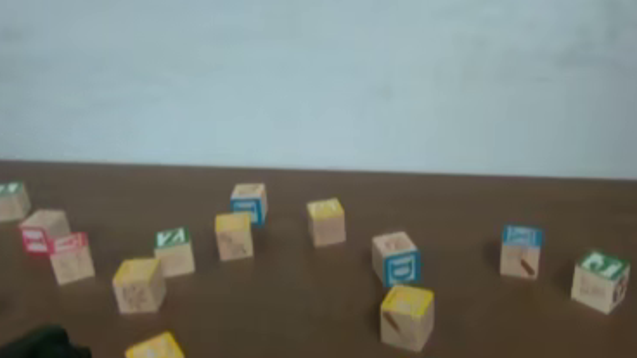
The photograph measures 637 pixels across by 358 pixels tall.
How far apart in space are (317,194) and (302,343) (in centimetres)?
23.2

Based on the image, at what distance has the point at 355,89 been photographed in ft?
2.056

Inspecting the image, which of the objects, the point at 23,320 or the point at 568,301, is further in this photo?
the point at 23,320

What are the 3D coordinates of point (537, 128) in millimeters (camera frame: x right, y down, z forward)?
(240, -55, 600)

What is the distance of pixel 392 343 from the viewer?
405 millimetres

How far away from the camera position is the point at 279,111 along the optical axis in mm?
660

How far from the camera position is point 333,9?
0.593m

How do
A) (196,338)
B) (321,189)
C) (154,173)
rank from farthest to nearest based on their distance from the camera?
(154,173) > (321,189) > (196,338)

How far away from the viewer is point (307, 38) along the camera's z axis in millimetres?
613

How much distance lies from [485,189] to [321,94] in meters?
0.212

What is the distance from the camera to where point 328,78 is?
62.8 cm

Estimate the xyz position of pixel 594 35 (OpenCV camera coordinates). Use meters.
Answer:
(0.279, -0.145, 0.543)

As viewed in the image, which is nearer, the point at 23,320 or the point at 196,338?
the point at 196,338

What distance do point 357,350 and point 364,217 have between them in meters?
0.188

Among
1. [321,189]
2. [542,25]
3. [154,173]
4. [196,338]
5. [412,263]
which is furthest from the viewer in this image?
[154,173]

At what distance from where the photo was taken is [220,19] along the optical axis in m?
0.626

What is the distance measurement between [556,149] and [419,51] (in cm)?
18.7

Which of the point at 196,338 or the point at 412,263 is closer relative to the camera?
the point at 196,338

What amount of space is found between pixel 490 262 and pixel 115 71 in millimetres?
487

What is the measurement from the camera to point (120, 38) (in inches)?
26.17

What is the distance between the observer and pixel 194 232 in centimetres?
56.9

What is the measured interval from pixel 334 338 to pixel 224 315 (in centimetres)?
9.3

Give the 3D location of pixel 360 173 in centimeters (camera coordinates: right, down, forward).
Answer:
(5.1, -0.7, 66.5)
